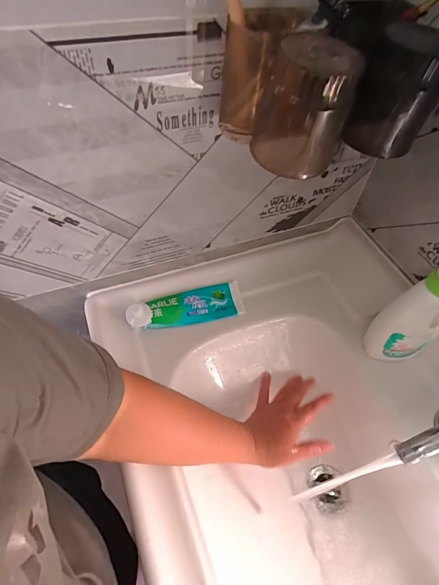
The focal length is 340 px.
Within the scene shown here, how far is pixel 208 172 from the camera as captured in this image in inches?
16.86

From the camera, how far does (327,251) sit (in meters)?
0.601

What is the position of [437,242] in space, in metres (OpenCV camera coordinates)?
(0.300, -0.069, 0.475)

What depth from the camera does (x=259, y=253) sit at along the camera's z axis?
586mm

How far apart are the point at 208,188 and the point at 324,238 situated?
0.845 feet

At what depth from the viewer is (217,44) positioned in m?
0.320

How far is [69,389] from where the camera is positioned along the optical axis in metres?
0.247

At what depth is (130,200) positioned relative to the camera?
0.418m

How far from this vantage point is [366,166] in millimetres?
529

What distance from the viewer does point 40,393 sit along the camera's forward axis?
0.221 m

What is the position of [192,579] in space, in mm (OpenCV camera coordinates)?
(-28, 290, 348)

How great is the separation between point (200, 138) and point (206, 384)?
345 millimetres

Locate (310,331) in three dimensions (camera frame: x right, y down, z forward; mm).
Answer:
(148, 64, 562)

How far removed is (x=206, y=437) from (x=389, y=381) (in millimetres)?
297

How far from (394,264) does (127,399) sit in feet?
1.523

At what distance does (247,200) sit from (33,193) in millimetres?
269

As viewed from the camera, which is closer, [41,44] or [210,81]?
[41,44]

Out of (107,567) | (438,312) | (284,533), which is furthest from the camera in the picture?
(284,533)

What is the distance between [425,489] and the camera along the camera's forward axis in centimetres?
44.6

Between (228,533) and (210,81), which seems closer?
(210,81)

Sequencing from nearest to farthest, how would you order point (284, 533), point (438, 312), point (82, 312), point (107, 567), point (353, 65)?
point (353, 65) → point (107, 567) → point (438, 312) → point (284, 533) → point (82, 312)

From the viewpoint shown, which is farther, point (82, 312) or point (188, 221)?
point (82, 312)

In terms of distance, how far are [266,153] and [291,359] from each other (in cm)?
34.6
